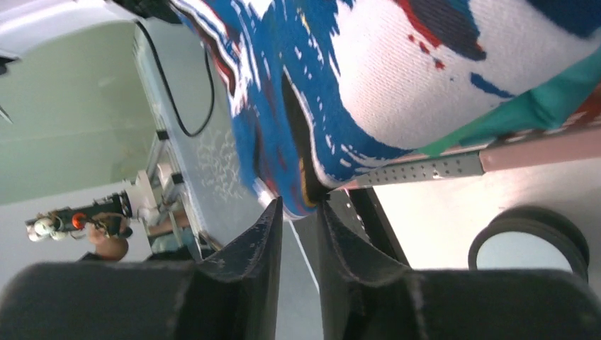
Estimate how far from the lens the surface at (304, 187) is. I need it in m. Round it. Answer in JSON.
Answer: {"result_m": 0.14}
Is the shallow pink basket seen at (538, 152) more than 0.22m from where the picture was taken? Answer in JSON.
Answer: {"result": false}
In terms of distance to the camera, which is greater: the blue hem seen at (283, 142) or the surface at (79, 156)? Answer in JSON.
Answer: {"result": "surface at (79, 156)"}
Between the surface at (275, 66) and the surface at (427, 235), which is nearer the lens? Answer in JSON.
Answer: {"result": "surface at (275, 66)"}
